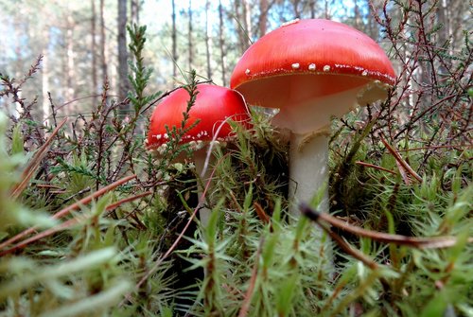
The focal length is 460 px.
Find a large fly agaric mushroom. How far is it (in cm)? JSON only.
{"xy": [311, 87], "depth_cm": 31.0}
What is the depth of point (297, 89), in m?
0.316
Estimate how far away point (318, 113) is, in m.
0.309
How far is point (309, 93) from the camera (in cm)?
31.1
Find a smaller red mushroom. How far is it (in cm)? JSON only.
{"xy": [205, 126], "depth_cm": 31.0}
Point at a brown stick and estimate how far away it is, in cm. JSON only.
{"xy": [379, 235], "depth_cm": 18.2}
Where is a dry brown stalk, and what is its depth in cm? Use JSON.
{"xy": [35, 163], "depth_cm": 23.7}
